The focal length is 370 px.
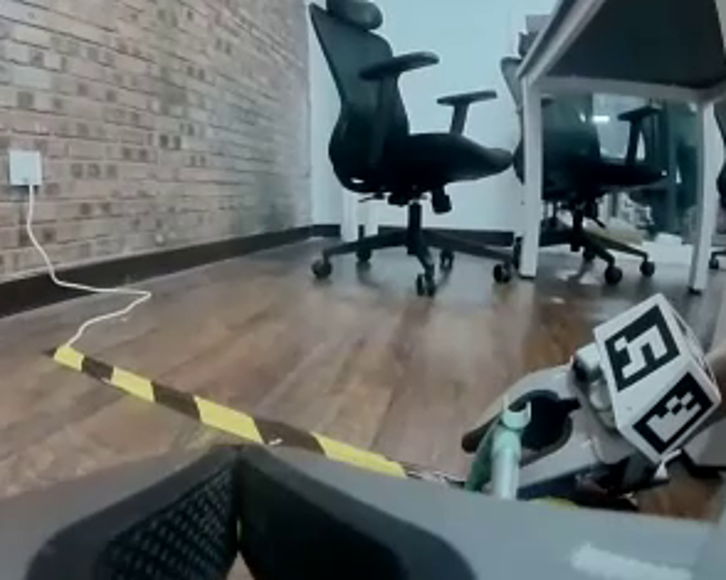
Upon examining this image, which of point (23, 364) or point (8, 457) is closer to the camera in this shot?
point (8, 457)

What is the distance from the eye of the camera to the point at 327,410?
19.01 inches

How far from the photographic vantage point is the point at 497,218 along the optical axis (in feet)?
7.481

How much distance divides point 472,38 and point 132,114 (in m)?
1.974

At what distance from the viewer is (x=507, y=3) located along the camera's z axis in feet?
6.283

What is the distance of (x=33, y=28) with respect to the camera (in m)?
0.559

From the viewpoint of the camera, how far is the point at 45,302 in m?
0.726

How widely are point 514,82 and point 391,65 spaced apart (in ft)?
3.544

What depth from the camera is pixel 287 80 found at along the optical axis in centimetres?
201.4

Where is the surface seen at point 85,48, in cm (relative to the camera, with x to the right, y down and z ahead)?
(-74.1, -71.0, 72.8)

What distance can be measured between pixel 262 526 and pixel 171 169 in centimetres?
134.8

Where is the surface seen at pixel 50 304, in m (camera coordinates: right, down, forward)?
(-0.800, 0.054, 0.743)

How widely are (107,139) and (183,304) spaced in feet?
1.893

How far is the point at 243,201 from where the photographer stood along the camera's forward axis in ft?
5.494

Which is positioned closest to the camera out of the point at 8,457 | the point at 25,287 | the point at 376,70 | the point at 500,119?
the point at 8,457

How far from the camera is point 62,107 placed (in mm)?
700

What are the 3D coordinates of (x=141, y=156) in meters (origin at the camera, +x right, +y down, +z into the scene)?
(-0.702, -0.446, 1.020)

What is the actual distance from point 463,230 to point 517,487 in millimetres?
2153

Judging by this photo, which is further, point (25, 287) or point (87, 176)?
point (87, 176)

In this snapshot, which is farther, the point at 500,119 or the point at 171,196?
the point at 500,119

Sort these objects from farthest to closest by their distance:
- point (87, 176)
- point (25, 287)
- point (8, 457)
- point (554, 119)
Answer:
point (554, 119), point (87, 176), point (25, 287), point (8, 457)

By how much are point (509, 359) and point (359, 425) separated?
0.361 metres

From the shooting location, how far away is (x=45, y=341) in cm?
54.4
